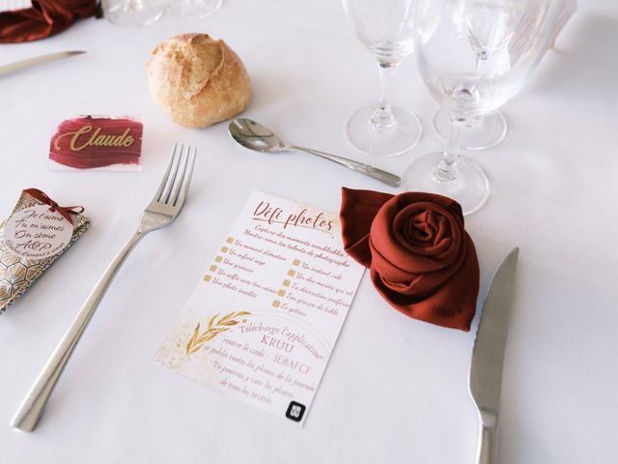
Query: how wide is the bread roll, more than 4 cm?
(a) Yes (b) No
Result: a
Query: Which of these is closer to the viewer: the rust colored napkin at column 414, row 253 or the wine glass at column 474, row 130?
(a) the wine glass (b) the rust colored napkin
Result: b
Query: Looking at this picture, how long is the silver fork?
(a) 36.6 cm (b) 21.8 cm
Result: b
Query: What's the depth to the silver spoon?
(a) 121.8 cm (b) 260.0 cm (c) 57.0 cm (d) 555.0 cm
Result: c
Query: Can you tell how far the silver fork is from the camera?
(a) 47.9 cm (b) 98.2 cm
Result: a
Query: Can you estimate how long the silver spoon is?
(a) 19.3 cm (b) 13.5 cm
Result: b
